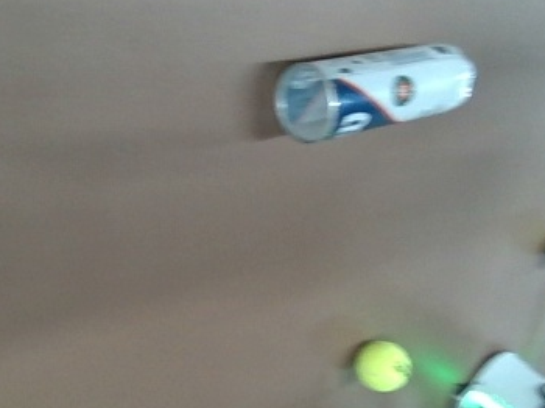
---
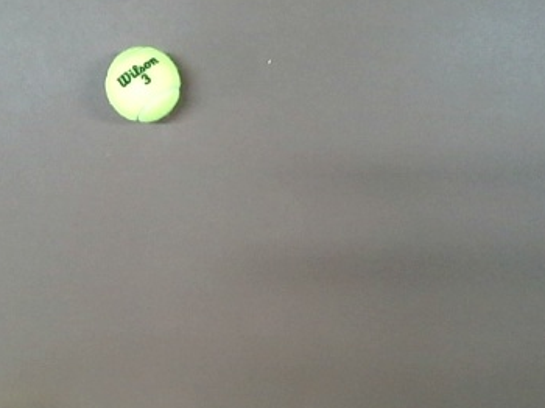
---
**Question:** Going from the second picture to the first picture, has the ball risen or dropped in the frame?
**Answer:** dropped

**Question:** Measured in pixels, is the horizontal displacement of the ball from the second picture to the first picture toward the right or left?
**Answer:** right

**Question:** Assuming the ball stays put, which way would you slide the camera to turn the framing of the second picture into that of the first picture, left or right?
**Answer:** left

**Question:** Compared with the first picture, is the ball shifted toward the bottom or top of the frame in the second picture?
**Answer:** top

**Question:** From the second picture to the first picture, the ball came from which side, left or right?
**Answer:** left

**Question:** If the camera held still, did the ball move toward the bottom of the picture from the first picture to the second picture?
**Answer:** no

